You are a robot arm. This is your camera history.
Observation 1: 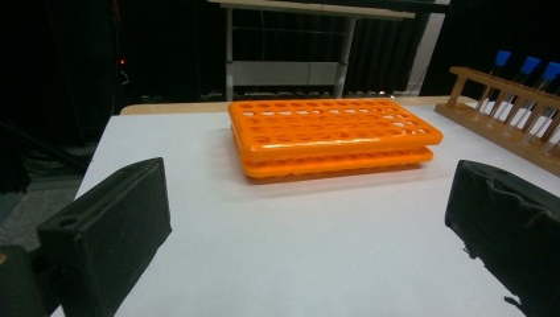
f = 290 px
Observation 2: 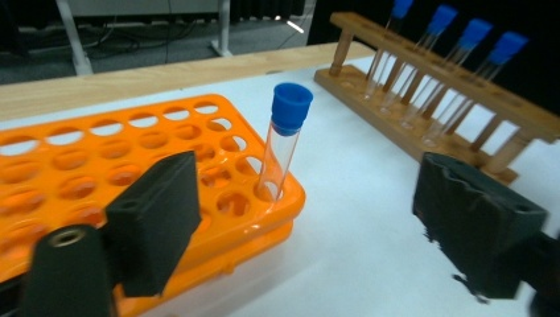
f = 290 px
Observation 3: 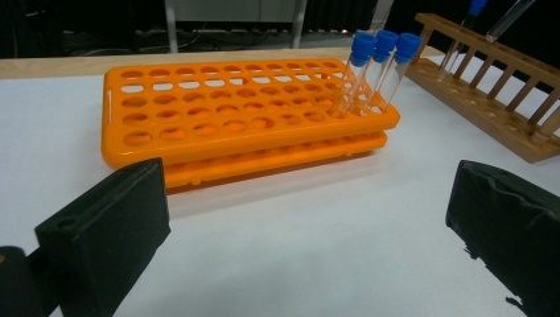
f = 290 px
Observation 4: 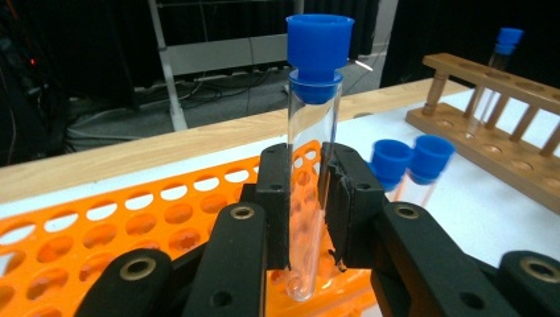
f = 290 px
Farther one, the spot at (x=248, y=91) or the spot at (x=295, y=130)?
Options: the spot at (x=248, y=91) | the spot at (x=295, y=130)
the spot at (x=248, y=91)
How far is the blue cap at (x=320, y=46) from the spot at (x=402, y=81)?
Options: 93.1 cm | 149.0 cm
149.0 cm
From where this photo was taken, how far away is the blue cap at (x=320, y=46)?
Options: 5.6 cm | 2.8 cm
5.6 cm
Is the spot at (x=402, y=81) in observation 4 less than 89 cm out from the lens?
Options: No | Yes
No
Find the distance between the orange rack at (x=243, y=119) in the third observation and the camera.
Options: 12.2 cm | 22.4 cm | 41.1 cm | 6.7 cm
22.4 cm
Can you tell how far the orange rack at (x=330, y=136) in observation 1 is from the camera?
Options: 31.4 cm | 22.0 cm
31.4 cm
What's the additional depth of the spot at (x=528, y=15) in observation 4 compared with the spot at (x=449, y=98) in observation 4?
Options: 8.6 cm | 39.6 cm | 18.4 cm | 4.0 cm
39.6 cm
